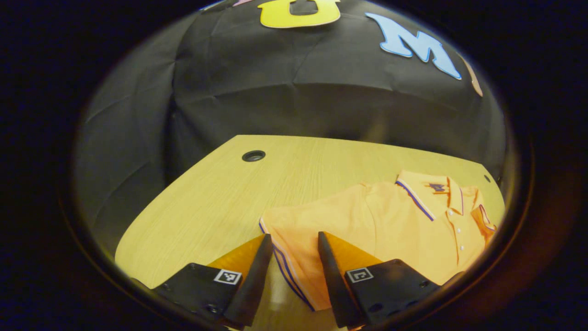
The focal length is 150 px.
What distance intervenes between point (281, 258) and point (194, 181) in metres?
0.25

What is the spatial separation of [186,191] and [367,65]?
0.62m

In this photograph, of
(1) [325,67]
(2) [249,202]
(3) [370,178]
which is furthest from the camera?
(1) [325,67]

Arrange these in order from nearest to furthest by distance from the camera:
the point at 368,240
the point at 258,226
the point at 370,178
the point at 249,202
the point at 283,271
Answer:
the point at 283,271 < the point at 368,240 < the point at 258,226 < the point at 249,202 < the point at 370,178

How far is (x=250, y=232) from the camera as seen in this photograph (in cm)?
16.4

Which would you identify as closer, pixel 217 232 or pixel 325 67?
pixel 217 232

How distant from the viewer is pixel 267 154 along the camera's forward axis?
0.36 metres

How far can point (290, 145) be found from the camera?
0.40 metres

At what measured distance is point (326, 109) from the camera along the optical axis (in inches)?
17.36

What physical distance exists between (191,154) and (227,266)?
84.7 cm

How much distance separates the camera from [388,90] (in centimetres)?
33.9

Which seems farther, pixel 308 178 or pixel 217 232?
pixel 308 178

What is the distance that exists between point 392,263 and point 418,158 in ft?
1.33

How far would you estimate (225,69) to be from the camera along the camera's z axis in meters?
0.43

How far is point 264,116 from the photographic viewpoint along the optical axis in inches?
20.11

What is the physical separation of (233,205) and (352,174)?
222 mm

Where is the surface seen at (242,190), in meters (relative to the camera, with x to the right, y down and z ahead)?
(-0.091, 0.043, 0.242)

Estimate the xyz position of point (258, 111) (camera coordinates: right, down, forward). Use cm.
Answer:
(-13.6, -24.1, 50.5)

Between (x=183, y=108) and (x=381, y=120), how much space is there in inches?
36.66

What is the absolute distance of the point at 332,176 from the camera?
269 millimetres

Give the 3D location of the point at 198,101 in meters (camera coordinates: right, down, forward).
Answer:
(-0.467, -0.369, 0.531)

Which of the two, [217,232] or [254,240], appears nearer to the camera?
[254,240]

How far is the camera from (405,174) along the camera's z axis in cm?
24.0
